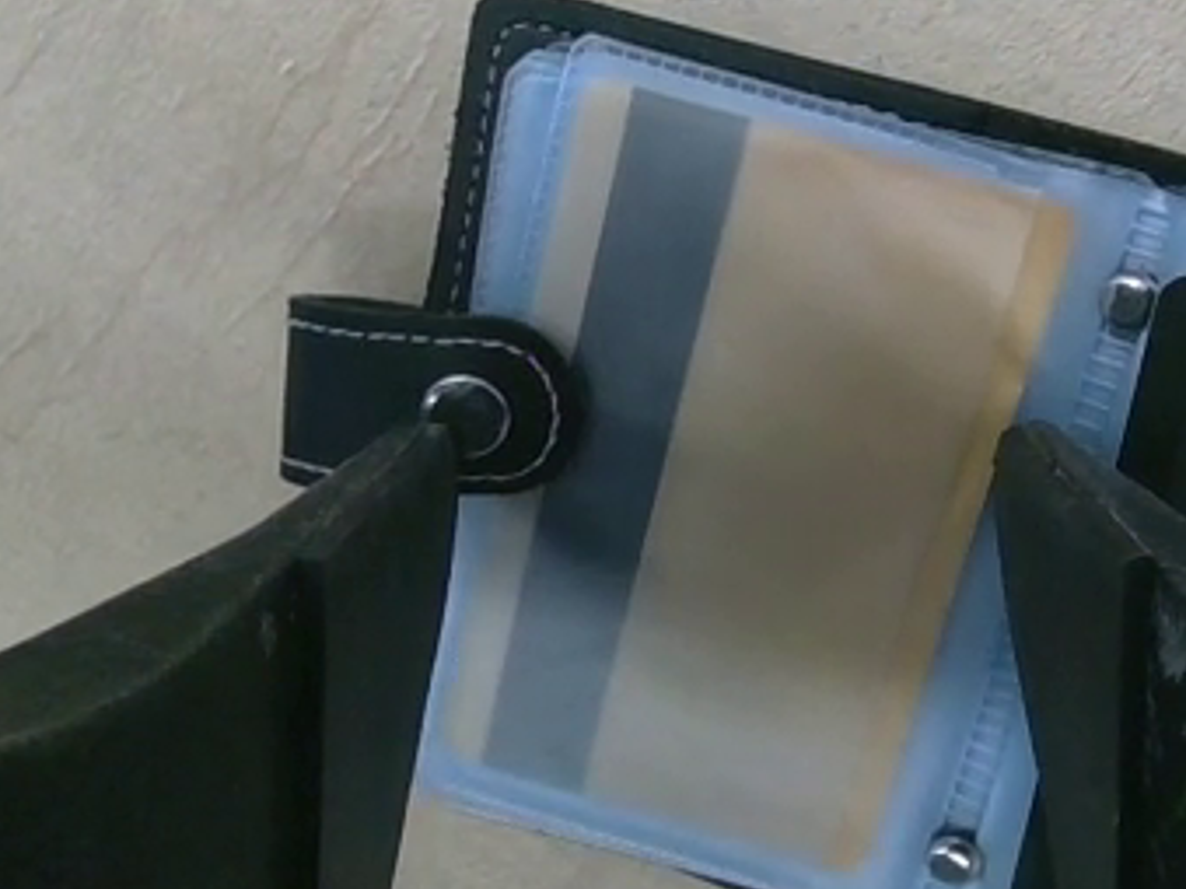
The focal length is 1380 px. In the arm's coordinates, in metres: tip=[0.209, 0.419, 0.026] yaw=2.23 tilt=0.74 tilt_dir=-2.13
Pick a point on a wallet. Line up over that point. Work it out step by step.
Wallet: at (753, 299)
Where the gripper would land: (732, 445)
Offset right in the picture ≈ 0.003 m
Offset up in the picture ≈ 0.017 m
Picture right, in the arm's axes = (cos(yaw), sin(yaw)) = (cos(2.23), sin(2.23)) = (-0.612, 0.790)
Picture up, in the arm's axes = (-sin(yaw), cos(yaw)) = (-0.790, -0.612)
Move = offset right × picture right + offset up × picture up = 0.003 × (-0.612, 0.790) + 0.017 × (-0.790, -0.612) = (-0.015, -0.008) m
Goal = tip + move = (0.209, 0.419) + (-0.015, -0.008) = (0.194, 0.411) m
Distance to move = √((-0.015)² + (-0.008)²) = 0.017 m
Already lined up (within 0.02 m)? 0.017 < 0.02, so yes
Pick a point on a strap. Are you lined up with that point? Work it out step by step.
Strap: at (372, 362)
Where the gripper would land: (732, 445)
Offset right in the picture ≈ -0.039 m
Offset up in the picture ≈ 0.009 m
Picture right, in the arm's axes = (cos(yaw), sin(yaw)) = (cos(2.23), sin(2.23)) = (-0.612, 0.790)
Picture up, in the arm's axes = (-sin(yaw), cos(yaw)) = (-0.790, -0.612)
Move = offset right × picture right + offset up × picture up = -0.039 × (-0.612, 0.790) + 0.009 × (-0.790, -0.612) = (0.017, -0.036) m
Goal = tip + move = (0.209, 0.419) + (0.017, -0.036) = (0.226, 0.383) m
Distance to move = √(0.017² + (-0.036)²) = 0.040 m
Lined up (within 0.02 m)? 0.040 ≥ 0.02, so no
